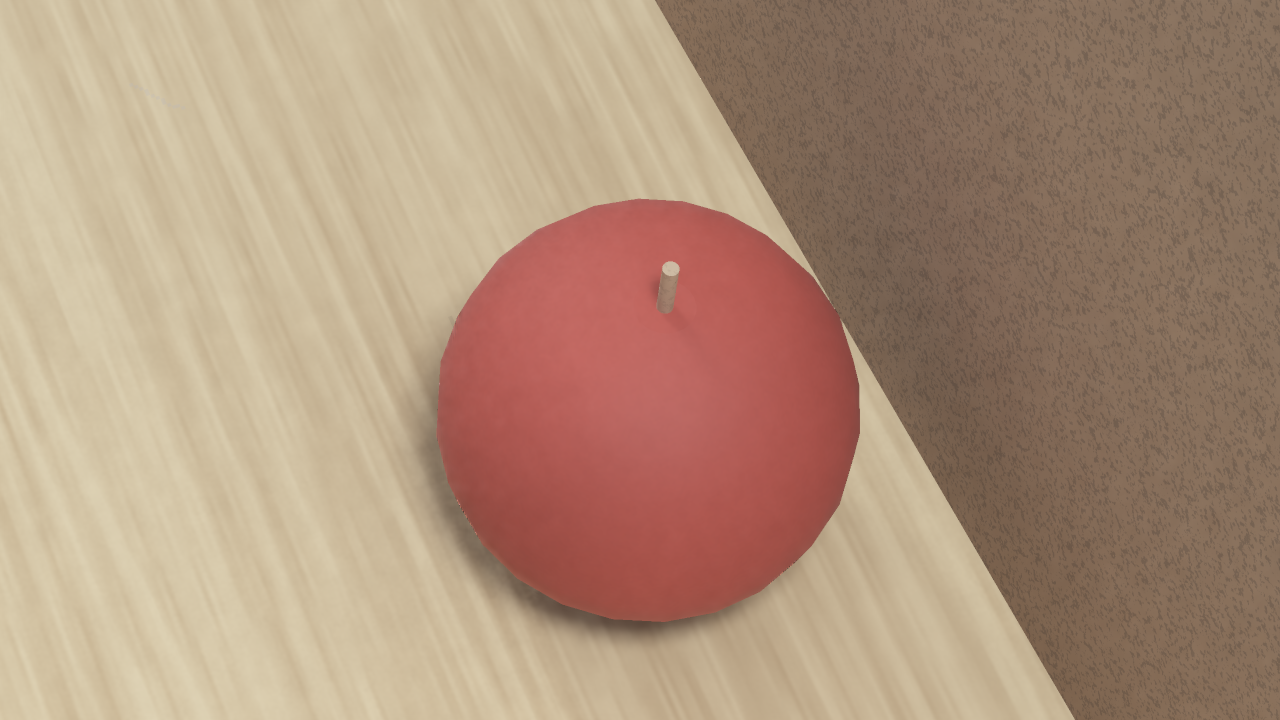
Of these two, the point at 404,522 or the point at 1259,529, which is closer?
the point at 1259,529

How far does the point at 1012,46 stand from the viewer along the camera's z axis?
515 mm

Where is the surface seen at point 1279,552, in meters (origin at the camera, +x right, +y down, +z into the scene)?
(0.084, 0.025, 0.492)

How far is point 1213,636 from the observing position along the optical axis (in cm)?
52.0

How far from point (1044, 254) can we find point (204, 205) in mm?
156

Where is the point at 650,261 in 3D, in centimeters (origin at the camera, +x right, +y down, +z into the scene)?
(0.2, -1.4, 54.7)

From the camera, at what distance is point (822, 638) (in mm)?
583

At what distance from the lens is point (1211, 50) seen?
1.512 feet

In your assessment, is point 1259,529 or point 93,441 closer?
point 1259,529

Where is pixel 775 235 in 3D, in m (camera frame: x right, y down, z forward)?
(0.023, -0.021, 0.622)

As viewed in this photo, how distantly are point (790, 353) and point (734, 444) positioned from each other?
0.02 metres

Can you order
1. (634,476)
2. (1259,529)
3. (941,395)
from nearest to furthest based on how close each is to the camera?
(1259,529) → (634,476) → (941,395)

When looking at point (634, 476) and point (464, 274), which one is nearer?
point (634, 476)

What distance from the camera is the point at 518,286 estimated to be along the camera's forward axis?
0.55 metres

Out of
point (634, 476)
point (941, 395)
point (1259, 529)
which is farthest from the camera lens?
point (941, 395)

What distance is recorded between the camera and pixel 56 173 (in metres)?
0.62

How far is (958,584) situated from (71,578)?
0.457 ft

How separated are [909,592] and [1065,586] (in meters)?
0.03

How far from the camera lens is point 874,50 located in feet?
1.84

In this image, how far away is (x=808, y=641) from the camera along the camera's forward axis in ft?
1.91

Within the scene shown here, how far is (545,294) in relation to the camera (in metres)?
0.55

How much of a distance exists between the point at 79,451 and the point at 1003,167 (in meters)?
0.16

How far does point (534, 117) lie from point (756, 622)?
101 mm
